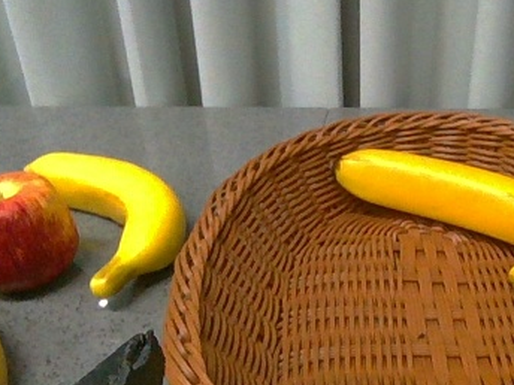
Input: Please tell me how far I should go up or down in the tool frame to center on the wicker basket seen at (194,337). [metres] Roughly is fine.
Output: You'd move 0.10 m down.
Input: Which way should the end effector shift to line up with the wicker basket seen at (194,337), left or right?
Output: I'd say left.
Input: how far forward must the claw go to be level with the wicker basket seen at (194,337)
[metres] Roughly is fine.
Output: About 0.11 m.
